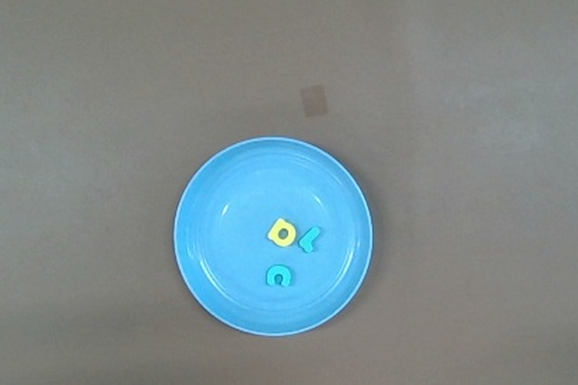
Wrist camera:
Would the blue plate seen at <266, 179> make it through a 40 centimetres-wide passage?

Yes

